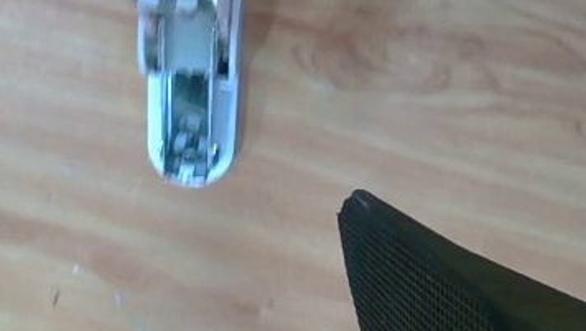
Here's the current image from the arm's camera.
Prompt: Is the point at (272, 178) at less than 10 centimeters from the camera? Write 1 for yes and 0 for no.
Response: 0

Prompt: depth from camera for the point at (302, 61)
I need it in cm.
Response: Roughly 21.7 centimeters

Prompt: The point at (303, 46) — depth (cm)?
Response: Roughly 21.5 centimeters

Prompt: Depth reading at the point at (573, 50) (cm)?
Response: Roughly 21.8 centimeters

Prompt: How distant is the point at (573, 50) from the point at (303, 46) (cm)?
Response: Roughly 7.6 centimeters

